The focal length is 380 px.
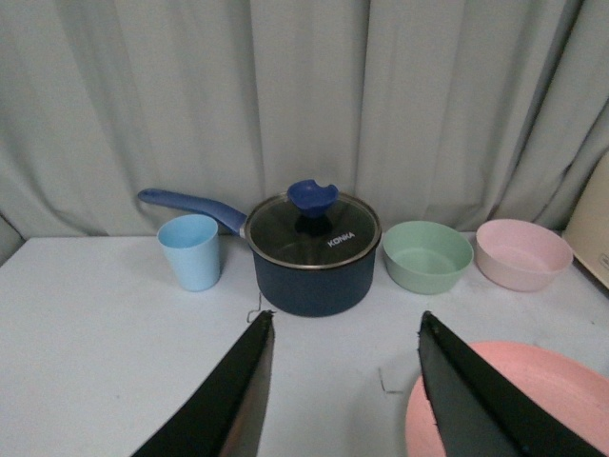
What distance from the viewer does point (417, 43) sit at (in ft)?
1.314

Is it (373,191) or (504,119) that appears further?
(373,191)

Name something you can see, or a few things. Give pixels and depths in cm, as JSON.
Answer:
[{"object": "pink plate", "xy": [561, 401], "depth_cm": 36.1}]

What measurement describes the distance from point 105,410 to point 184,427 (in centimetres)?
39.3

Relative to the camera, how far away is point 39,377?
0.412m

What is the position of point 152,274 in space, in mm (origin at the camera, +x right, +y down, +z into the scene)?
(-217, 58, 541)

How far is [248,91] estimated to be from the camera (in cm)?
45.0

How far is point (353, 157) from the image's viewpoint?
49.8cm

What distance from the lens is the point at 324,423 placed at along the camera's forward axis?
361 mm

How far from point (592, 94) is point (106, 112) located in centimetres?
58.2

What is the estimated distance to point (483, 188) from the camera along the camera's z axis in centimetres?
53.4

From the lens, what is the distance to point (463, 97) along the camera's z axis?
1.486 feet

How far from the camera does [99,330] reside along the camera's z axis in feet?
1.519

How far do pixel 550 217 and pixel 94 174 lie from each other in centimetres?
65.9

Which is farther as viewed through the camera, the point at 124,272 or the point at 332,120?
the point at 124,272

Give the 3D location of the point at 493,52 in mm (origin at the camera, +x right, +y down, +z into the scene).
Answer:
(212, -203, 422)

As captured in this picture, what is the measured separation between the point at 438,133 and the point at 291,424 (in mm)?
369
